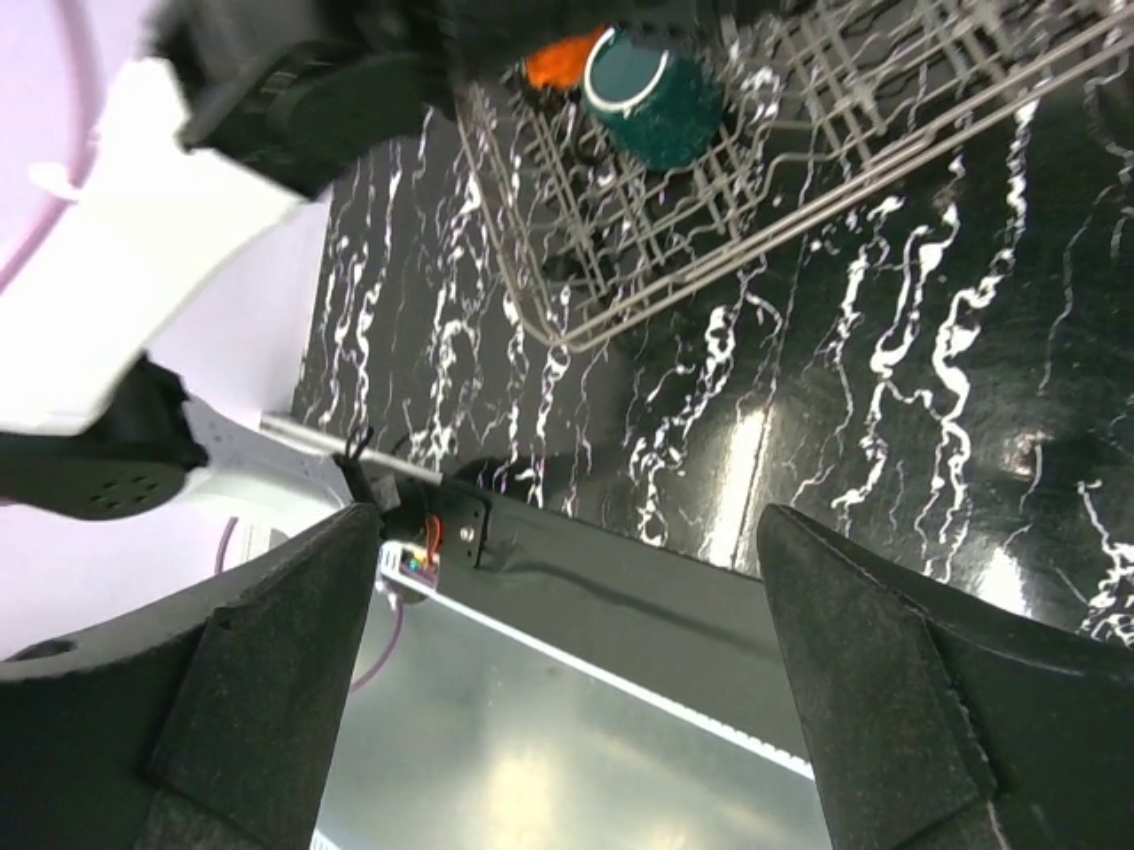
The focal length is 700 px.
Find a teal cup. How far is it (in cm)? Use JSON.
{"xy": [660, 107], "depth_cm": 50.0}
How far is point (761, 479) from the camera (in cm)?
53.8
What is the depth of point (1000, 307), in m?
0.45
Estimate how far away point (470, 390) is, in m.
0.71
